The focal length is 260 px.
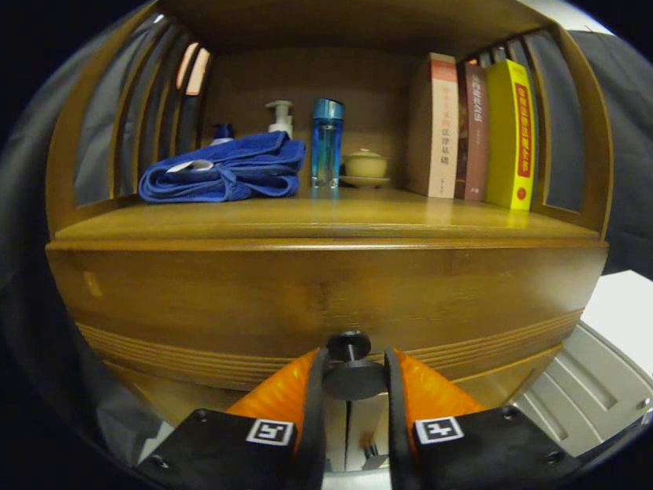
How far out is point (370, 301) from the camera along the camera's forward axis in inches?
6.08

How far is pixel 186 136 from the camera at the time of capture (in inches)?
15.29

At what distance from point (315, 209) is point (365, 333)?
10.7cm

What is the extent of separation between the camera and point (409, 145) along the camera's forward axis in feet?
1.442

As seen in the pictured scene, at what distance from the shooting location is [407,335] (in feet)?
0.544

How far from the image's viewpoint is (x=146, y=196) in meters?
0.245

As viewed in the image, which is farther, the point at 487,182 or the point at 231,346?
the point at 487,182

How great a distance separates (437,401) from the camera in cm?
7.7

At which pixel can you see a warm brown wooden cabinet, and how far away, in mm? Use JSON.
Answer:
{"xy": [314, 291], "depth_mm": 150}

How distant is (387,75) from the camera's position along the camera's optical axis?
41.8 centimetres

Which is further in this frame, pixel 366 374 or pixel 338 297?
pixel 338 297

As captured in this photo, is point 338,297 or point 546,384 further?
point 546,384

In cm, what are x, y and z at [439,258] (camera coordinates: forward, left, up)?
(14.9, -7.0, -1.0)

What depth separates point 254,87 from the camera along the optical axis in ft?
1.364

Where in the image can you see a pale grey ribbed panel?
[590, 401]

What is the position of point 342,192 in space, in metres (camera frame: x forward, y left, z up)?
(0.347, -0.021, 0.082)

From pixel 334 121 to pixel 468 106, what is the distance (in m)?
0.224

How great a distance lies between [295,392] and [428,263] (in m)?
0.113

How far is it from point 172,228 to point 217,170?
0.113m
